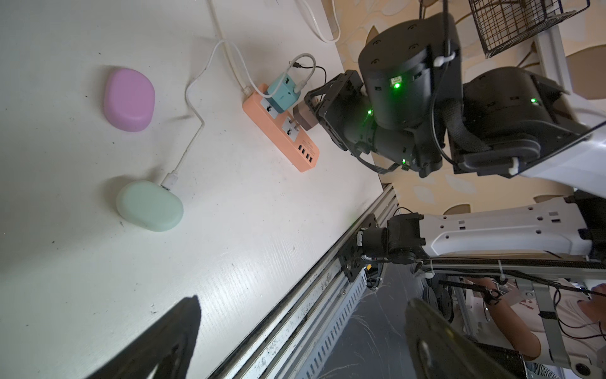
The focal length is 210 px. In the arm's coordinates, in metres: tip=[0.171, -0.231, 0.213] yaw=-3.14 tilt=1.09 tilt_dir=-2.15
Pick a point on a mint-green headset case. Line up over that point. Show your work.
Mint-green headset case: pixel (149, 204)
Where the gripper would land: (165, 289)
Gap right in the picture: about -0.037 m
Gap up in the picture: about 0.074 m
Picture right, in the arm's axes = (cos(yaw), sin(yaw)) = (cos(-3.14), sin(-3.14)) = (-1.000, -0.002)
Picture up, in the arm's axes = (-sin(yaw), cos(yaw)) = (0.002, -1.000)
Move = gap right * picture right + gap up * picture up = -0.037 * (-1.000, -0.002) + 0.074 * (0.002, -1.000) = (0.037, -0.074) m
Target = tip + move = (0.171, -0.231) + (0.037, -0.074) = (0.208, -0.305) m
Distance to move = sqrt(0.037^2 + (-0.074)^2) = 0.083 m
Lined up already (within 0.02 m)? 0.083 >= 0.02, so no
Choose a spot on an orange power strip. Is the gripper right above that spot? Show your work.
Orange power strip: pixel (278, 131)
Where the gripper would land: (165, 289)
Gap right in the picture: about 0.114 m
Gap up in the picture: about 0.225 m
Picture right, in the arm's axes = (cos(yaw), sin(yaw)) = (cos(-3.14), sin(-3.14)) = (-1.000, -0.002)
Picture up, in the arm's axes = (-sin(yaw), cos(yaw)) = (0.002, -1.000)
Move = gap right * picture right + gap up * picture up = 0.114 * (-1.000, -0.002) + 0.225 * (0.002, -1.000) = (-0.114, -0.225) m
Target = tip + move = (0.171, -0.231) + (-0.114, -0.225) = (0.057, -0.456) m
Distance to move = sqrt((-0.114)^2 + (-0.225)^2) = 0.252 m
Lined up (within 0.02 m)? 0.252 >= 0.02, so no
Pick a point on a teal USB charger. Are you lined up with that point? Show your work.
Teal USB charger: pixel (283, 95)
Where the gripper would land: (165, 289)
Gap right in the picture: about 0.089 m
Gap up in the picture: about 0.256 m
Picture right, in the arm's axes = (cos(yaw), sin(yaw)) = (cos(-3.14), sin(-3.14)) = (-1.000, -0.002)
Picture up, in the arm's axes = (-sin(yaw), cos(yaw)) = (0.002, -1.000)
Move = gap right * picture right + gap up * picture up = 0.089 * (-1.000, -0.002) + 0.256 * (0.002, -1.000) = (-0.088, -0.256) m
Target = tip + move = (0.171, -0.231) + (-0.088, -0.256) = (0.083, -0.487) m
Distance to move = sqrt((-0.088)^2 + (-0.256)^2) = 0.271 m
Lined up (within 0.02 m)? 0.271 >= 0.02, so no
